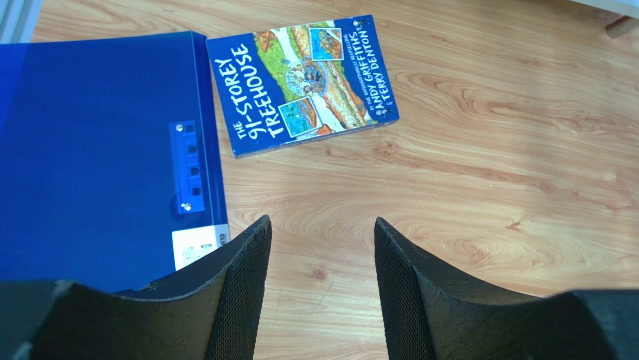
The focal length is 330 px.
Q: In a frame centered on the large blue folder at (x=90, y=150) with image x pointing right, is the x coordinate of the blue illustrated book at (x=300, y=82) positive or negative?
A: positive
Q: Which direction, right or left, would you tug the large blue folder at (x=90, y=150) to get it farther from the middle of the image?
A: left
